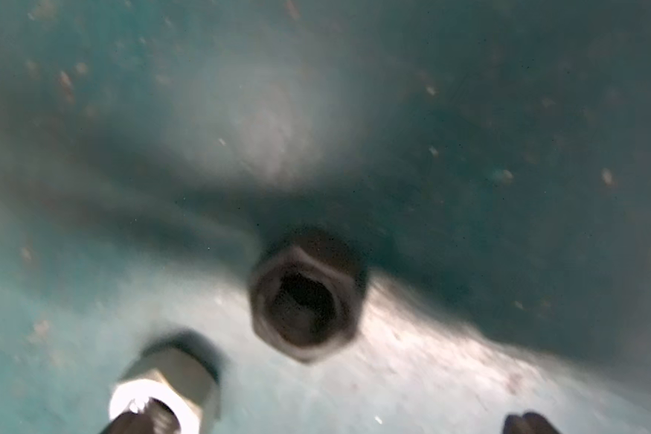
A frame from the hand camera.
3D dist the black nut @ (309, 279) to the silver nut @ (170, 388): 2 in
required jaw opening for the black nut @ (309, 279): 1 in
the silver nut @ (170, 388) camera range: 5 in
